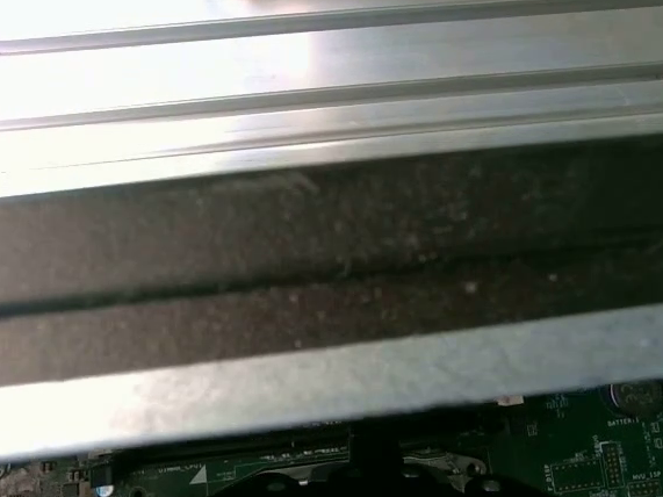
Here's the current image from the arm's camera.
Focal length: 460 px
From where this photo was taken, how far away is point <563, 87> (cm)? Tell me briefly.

It's about 22.3 cm away.

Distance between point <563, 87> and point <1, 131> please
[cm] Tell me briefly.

Roughly 26.9 cm.

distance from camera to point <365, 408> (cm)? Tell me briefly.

Maybe 3.2 cm.

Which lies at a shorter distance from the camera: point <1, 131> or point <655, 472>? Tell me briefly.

It looks like point <655, 472> is nearer.

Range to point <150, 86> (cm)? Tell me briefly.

22.1 cm from the camera.

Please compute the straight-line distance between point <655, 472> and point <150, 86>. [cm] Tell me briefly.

About 27.3 cm.

